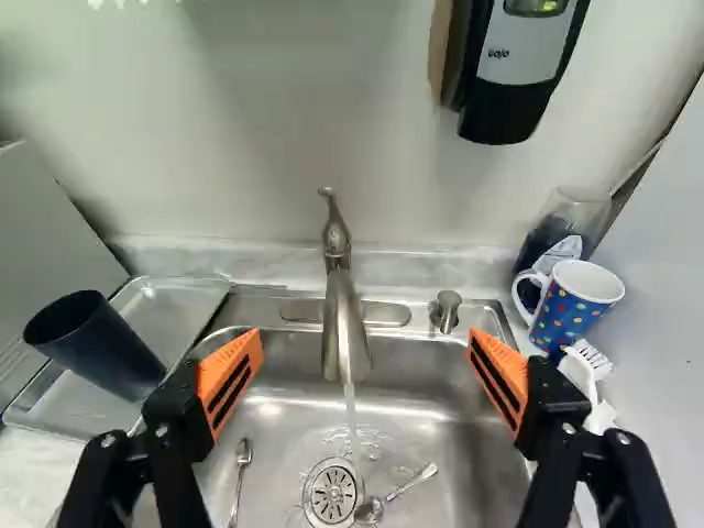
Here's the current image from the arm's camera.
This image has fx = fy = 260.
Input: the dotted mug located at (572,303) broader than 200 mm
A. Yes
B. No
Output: B
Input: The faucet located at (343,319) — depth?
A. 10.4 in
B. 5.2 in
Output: A
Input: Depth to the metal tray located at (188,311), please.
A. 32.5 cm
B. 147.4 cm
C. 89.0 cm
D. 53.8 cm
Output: D
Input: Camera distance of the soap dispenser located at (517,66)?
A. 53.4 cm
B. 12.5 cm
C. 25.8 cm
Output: C
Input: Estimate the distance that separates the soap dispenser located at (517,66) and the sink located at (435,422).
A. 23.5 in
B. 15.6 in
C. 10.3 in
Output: A
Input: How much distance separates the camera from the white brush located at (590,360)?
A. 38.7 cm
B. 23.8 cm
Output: A
